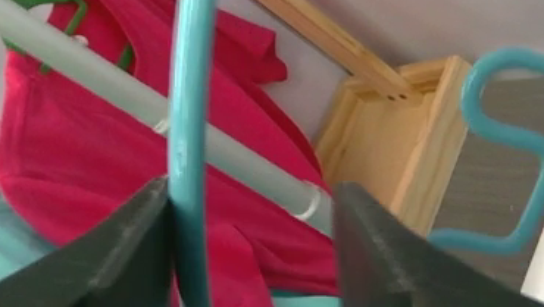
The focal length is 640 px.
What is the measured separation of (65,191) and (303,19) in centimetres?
37.9

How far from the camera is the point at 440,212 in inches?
28.02

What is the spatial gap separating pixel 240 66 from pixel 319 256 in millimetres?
282

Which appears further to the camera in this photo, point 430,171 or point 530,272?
point 430,171

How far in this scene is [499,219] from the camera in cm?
64.0

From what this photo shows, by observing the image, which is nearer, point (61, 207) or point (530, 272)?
point (61, 207)

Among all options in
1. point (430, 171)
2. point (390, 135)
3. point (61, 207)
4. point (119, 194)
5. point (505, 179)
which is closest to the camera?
point (61, 207)

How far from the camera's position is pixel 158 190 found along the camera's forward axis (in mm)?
132

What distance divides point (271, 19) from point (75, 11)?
303 millimetres

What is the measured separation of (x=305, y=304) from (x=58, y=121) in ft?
0.869

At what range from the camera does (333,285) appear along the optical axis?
636mm

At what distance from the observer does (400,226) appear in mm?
111

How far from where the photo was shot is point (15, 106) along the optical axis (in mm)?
523

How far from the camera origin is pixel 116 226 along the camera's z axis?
11.0 centimetres

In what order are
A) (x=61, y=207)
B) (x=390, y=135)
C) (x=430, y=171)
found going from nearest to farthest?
(x=61, y=207) → (x=430, y=171) → (x=390, y=135)

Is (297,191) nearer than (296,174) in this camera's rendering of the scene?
Yes

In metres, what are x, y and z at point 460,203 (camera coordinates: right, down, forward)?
(0.205, 0.053, 0.694)

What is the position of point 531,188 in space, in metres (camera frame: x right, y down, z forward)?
(0.253, 0.034, 0.623)

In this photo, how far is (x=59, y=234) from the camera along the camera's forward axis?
0.483m

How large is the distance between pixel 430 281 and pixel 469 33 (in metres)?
0.688

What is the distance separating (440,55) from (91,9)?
42.6 centimetres

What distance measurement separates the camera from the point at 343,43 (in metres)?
0.774

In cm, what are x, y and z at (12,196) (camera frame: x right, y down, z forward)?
(-19.5, 3.2, 47.8)
